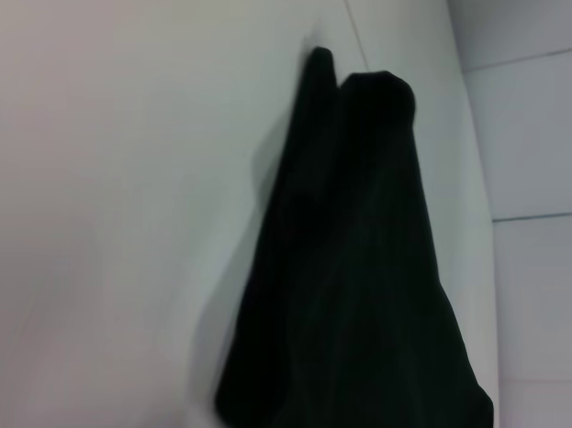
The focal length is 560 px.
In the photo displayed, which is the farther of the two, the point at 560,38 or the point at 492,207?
the point at 492,207

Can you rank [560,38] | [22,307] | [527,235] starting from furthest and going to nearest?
[527,235]
[560,38]
[22,307]

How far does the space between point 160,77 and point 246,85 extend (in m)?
0.064

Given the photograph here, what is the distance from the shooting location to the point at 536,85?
101.1cm

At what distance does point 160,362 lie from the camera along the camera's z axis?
16.9 cm

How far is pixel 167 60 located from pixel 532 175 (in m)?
1.082

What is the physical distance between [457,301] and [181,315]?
58.0 cm

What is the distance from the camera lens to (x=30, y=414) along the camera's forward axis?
12.6cm

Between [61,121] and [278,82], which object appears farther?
[278,82]

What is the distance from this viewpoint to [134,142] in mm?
171

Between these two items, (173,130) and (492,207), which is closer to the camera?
(173,130)

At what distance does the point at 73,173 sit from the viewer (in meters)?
0.146

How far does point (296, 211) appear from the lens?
26.6cm

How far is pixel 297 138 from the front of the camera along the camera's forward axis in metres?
0.284

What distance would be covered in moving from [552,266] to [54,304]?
1146 mm

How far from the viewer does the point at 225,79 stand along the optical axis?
22.7 cm

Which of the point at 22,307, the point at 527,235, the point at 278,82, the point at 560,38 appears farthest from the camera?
the point at 527,235

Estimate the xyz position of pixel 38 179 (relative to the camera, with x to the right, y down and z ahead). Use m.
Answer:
(-0.060, -0.008, 0.136)

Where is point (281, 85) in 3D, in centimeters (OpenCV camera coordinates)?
(-0.2, -6.4, 27.9)

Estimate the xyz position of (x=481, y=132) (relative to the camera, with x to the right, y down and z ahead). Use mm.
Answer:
(381, -160, 1101)

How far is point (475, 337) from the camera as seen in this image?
804mm

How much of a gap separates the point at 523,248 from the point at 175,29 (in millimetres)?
1115

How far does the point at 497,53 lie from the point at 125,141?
3.153 ft
